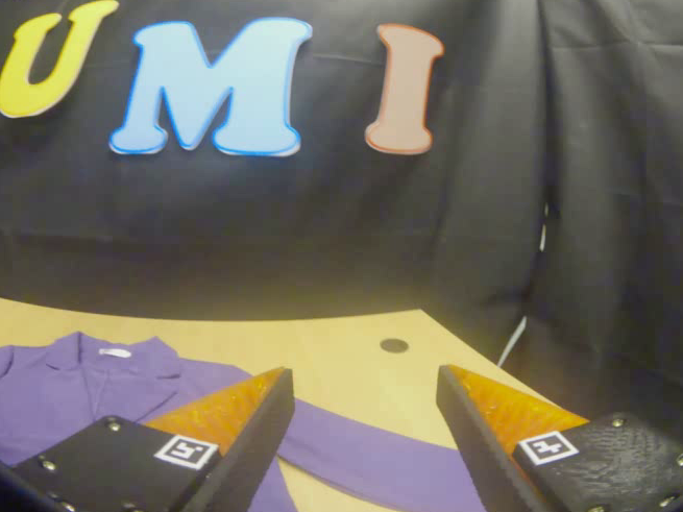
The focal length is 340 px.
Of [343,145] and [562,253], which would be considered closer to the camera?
[343,145]

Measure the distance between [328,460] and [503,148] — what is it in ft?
2.38

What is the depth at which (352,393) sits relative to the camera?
435 mm

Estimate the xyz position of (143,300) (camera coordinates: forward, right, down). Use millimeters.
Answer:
(543, -369, 105)

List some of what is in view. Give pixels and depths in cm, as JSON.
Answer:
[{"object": "table", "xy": [321, 347], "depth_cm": 54.6}]

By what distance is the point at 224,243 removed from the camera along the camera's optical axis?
563mm

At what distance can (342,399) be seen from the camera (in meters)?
0.42

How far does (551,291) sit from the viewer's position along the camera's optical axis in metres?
0.67

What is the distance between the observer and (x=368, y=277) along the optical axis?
2.224ft

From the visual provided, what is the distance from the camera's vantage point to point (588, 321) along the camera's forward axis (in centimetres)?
57.5

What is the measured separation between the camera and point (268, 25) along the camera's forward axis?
1.542 feet

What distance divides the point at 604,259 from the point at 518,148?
342 mm

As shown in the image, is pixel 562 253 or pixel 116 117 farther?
pixel 562 253

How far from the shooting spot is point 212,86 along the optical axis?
0.47 meters

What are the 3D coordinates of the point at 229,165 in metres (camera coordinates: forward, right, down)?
(0.525, -0.191, -0.169)

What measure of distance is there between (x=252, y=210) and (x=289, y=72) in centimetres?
28.8

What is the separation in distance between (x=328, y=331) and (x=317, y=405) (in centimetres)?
20.7
